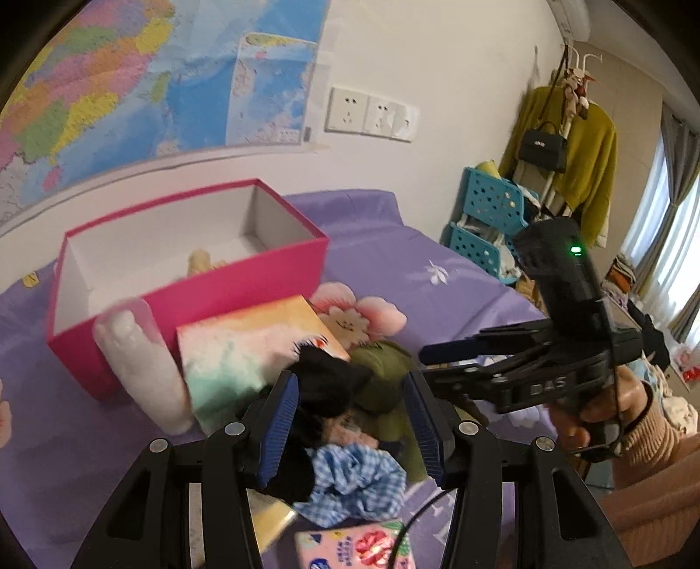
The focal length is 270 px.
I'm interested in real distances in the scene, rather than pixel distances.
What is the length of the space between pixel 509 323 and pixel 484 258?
543 millimetres

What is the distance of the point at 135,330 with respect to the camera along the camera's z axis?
0.121 metres

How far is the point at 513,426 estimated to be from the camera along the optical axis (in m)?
0.237

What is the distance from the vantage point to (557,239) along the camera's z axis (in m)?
0.118

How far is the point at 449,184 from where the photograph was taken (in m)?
0.759

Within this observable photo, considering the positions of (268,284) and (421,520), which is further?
(268,284)

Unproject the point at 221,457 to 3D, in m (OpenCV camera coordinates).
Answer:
(-0.036, 0.042, 0.061)

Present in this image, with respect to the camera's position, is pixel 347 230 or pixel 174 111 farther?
pixel 347 230

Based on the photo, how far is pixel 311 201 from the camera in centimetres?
46.3

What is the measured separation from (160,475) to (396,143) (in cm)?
64.6

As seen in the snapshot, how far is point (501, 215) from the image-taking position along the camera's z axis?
2.445ft

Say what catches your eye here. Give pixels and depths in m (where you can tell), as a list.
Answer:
- pink packet [355, 547]
- coat rack [566, 127]
- pink box [245, 285]: 0.225 m
- map [131, 88]
- black cloth [328, 385]: 0.145 m
- pastel tissue pack [250, 350]: 0.190 m

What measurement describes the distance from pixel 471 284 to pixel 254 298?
1.161 feet

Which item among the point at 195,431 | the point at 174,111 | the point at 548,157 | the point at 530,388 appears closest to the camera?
the point at 530,388

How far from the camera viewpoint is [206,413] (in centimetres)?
15.3

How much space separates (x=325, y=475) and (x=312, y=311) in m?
0.141

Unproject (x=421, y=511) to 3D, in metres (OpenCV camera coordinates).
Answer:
(0.057, 0.164, 0.166)

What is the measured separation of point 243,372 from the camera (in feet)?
0.575
